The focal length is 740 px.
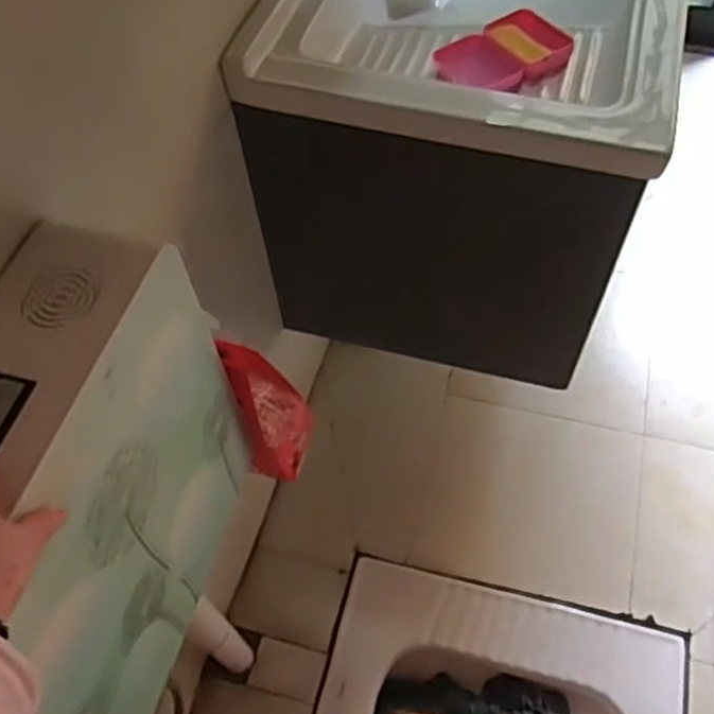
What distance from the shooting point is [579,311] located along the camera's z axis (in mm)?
1016

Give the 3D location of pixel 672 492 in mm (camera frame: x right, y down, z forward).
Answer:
(598, 257, 1393)

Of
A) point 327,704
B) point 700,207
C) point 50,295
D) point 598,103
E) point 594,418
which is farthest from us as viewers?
point 700,207

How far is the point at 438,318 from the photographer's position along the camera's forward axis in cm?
118.6

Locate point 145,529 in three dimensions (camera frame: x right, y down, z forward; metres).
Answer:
(-0.180, 0.148, 0.647)

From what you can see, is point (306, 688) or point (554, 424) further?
point (554, 424)

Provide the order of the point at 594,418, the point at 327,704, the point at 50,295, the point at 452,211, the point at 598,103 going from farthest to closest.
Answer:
the point at 594,418, the point at 327,704, the point at 452,211, the point at 598,103, the point at 50,295

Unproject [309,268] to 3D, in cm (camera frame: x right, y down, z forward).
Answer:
(-7.8, -14.7, 122.7)

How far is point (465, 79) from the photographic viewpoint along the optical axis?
908 millimetres

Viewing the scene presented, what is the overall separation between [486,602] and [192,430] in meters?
0.823

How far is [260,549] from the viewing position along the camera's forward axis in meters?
1.374

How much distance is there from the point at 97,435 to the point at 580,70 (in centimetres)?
69.2

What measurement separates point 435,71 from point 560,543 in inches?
34.76

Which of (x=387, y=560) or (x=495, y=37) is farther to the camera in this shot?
(x=387, y=560)

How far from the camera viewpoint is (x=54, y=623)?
54.3 cm

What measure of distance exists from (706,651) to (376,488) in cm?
64.0

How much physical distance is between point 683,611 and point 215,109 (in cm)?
112.9

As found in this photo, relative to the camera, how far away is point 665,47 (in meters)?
0.830

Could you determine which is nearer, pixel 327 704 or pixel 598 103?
pixel 598 103

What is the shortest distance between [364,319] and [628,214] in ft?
1.727

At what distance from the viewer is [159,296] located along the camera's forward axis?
0.579 meters

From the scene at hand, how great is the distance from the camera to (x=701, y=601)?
4.257 ft

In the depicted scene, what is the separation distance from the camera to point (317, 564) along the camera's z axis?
135.9 cm
